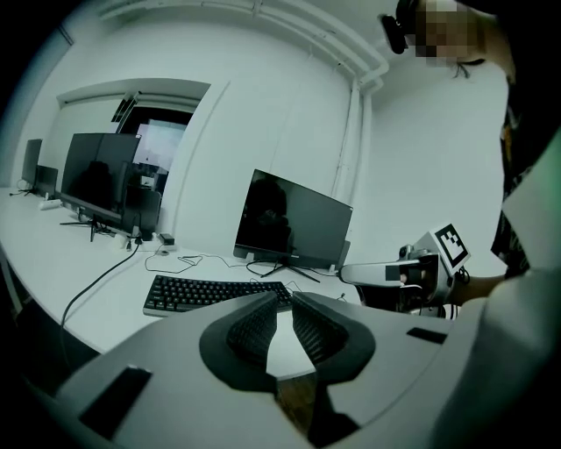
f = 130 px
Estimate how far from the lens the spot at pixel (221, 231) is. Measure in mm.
738

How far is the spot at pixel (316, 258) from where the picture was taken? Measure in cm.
73.2

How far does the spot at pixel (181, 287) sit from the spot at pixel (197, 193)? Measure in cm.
55.7

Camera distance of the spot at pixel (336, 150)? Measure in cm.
98.4

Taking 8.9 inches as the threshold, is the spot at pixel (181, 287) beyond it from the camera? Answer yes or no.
Yes

